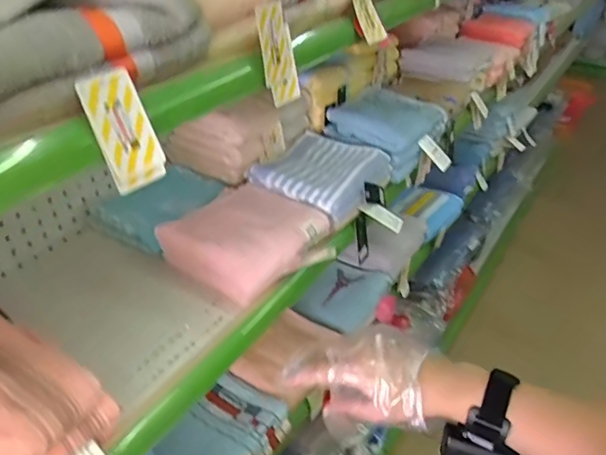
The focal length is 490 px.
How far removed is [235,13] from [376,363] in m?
0.342

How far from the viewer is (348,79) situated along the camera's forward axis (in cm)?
101.1

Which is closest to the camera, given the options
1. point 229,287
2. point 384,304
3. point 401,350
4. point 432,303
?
point 401,350

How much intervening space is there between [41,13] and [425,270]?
142.3 cm

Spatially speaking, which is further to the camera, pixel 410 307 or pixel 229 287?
pixel 410 307

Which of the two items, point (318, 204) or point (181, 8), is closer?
point (181, 8)

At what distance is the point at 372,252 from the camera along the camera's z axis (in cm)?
113.2

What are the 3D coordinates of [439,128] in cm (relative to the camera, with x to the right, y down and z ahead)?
(27.9, -20.2, 99.5)

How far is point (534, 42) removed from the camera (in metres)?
1.631

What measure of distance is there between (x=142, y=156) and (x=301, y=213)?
384 millimetres

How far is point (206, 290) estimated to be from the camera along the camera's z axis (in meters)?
0.656

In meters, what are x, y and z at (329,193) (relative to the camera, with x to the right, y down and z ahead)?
(0.041, -0.052, 0.741)

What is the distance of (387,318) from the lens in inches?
42.60

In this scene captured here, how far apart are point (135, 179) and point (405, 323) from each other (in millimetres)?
1159

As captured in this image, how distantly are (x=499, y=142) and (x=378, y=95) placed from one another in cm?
101.1

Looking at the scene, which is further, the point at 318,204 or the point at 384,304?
the point at 384,304

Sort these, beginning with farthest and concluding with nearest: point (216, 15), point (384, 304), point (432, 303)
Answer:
point (432, 303) → point (384, 304) → point (216, 15)

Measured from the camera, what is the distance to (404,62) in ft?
4.050

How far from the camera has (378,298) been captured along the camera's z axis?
1.074m

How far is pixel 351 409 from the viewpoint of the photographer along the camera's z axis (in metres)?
0.475

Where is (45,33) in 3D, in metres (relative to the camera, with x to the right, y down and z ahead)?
(-0.161, -0.121, 0.305)

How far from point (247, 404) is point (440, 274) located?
98.1 centimetres

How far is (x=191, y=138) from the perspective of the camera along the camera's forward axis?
85.3 centimetres
